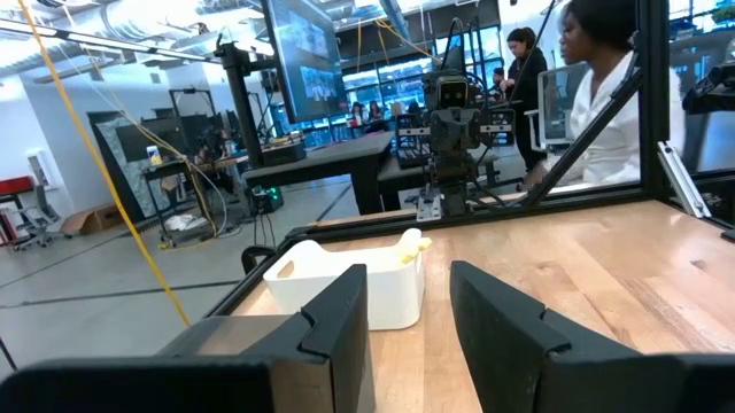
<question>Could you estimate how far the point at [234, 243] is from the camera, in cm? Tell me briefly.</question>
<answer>The point at [234, 243] is at a depth of 394.5 centimetres.</answer>
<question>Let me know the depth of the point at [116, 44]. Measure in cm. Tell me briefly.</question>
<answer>From the viewpoint of this photo, the point at [116, 44] is 444.9 centimetres away.</answer>
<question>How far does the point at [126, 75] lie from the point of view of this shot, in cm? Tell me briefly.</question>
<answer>The range from the camera to the point at [126, 75] is 499.6 centimetres.</answer>
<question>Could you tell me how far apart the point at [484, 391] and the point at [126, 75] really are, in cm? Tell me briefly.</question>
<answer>From the point at [484, 391] to the point at [126, 75] it is 622.7 centimetres.</answer>
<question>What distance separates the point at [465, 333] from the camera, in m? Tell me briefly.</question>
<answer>The range from the camera to the point at [465, 333] is 0.092 metres.</answer>
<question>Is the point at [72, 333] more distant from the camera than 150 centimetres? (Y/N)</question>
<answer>Y.</answer>
